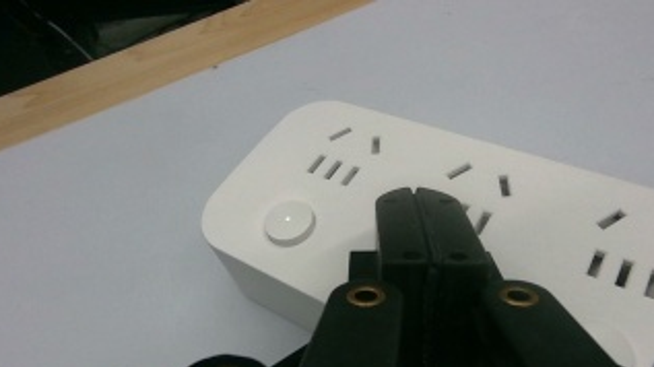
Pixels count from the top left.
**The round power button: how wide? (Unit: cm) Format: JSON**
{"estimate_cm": 1.5}

